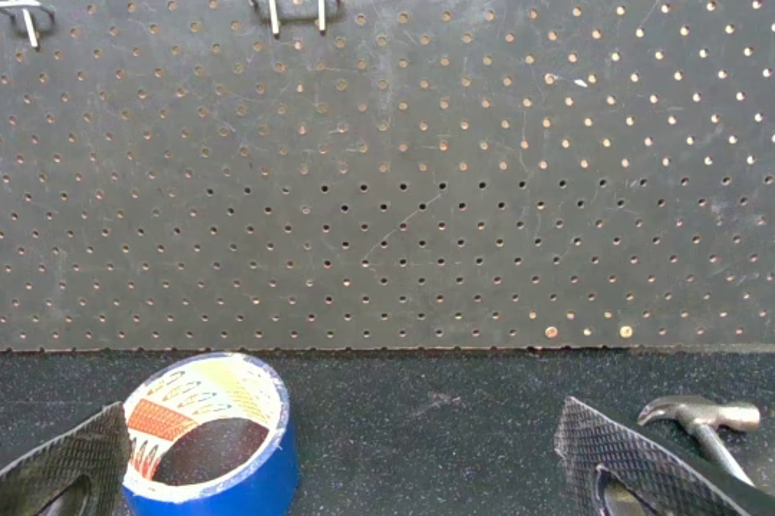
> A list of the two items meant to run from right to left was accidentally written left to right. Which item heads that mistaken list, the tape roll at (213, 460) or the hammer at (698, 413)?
the tape roll
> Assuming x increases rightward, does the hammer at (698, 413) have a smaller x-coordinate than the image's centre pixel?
no
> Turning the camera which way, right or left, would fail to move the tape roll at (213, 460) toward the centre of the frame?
right
